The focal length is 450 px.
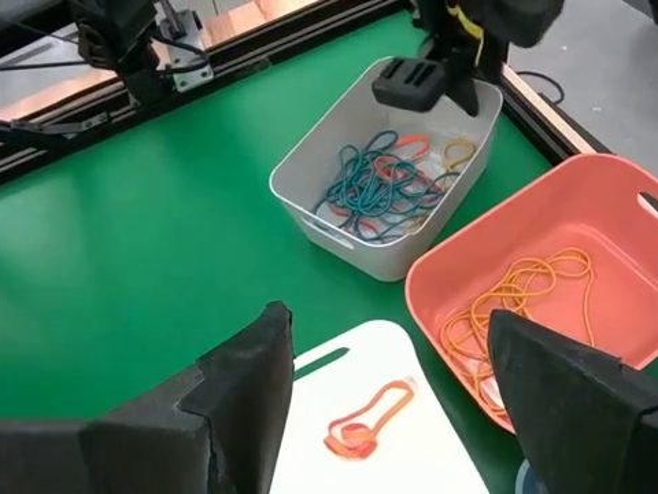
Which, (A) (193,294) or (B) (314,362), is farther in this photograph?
(A) (193,294)

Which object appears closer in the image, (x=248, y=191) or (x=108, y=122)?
(x=248, y=191)

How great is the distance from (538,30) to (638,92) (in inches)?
61.66

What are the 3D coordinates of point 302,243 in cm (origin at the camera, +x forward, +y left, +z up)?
(45.0, 2.6, 0.3)

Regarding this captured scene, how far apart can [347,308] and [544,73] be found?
1628 millimetres

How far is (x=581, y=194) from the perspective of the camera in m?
0.363

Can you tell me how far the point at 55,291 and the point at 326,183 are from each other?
1.037ft

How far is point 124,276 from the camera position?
0.481m

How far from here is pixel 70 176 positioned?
0.587 m

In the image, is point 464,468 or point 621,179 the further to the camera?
point 621,179

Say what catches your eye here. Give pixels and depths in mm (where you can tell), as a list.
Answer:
- red band (368, 420)
- coral basket (581, 297): 356 mm

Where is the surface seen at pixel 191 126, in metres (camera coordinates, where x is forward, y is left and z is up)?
(0.584, 0.178, 0.155)

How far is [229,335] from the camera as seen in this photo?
0.416 meters

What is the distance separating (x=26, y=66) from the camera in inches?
27.21

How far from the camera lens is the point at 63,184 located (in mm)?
582

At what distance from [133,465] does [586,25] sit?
2.172 m

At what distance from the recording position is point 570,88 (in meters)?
1.564

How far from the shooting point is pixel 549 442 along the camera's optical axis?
0.078 metres
